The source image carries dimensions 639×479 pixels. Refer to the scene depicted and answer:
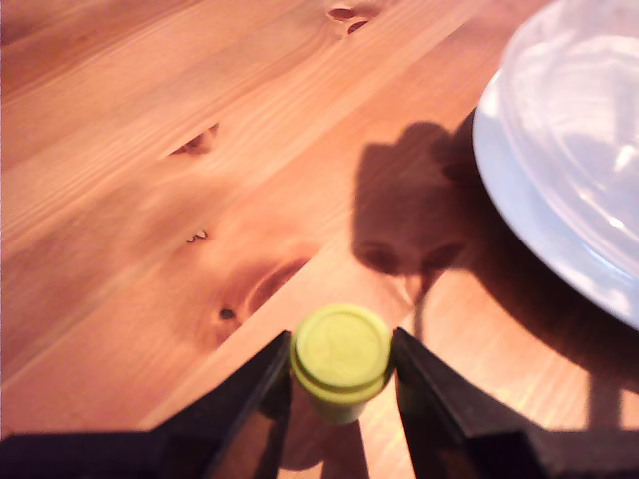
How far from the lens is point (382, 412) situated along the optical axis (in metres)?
0.16

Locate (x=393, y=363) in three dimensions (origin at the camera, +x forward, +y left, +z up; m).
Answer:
(0.123, -0.017, -0.031)

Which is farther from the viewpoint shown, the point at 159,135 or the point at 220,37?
the point at 220,37

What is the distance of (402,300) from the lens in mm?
187

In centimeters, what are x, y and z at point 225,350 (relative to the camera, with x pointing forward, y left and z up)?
(17.2, 4.0, -3.9)

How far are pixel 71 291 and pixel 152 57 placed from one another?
15.6 cm

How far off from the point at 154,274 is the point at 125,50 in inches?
6.34

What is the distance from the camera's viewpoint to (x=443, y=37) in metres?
0.29

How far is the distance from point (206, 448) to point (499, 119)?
0.662ft

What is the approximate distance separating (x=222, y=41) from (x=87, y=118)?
9.5cm

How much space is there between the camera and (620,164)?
0.733 feet

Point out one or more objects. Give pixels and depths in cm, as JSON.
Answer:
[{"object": "green coffee capsule", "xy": [339, 360], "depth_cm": 12.1}]

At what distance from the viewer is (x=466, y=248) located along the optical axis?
20.3cm

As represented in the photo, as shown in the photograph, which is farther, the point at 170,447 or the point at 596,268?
the point at 596,268

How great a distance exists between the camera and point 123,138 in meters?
0.23

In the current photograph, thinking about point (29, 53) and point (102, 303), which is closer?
point (102, 303)

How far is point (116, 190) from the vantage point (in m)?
0.21

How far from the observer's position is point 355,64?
0.27 m
